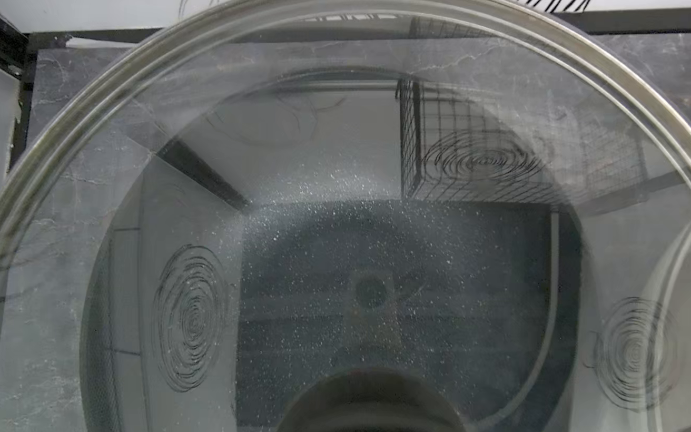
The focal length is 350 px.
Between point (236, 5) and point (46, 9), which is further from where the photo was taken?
point (46, 9)

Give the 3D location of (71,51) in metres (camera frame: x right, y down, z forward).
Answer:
(-0.258, -0.143, 0.377)

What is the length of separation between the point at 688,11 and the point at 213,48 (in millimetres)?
441

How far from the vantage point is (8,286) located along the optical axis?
0.442 ft

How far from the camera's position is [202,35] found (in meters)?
0.143

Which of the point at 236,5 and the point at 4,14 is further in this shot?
the point at 4,14

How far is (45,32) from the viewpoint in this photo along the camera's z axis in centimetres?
40.9

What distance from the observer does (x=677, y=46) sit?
0.308 m

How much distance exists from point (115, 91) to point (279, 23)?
0.215 feet

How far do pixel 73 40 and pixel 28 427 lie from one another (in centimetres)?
34.1

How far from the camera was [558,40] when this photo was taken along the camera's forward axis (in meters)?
0.131

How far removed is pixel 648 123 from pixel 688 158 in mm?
18

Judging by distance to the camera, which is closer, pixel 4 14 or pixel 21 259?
pixel 21 259

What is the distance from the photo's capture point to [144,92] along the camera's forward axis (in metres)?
0.147

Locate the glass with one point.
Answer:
(363,156)

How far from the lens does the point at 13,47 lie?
40.2cm

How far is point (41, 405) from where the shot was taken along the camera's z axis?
297 mm

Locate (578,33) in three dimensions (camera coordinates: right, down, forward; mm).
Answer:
(85, -62, 130)
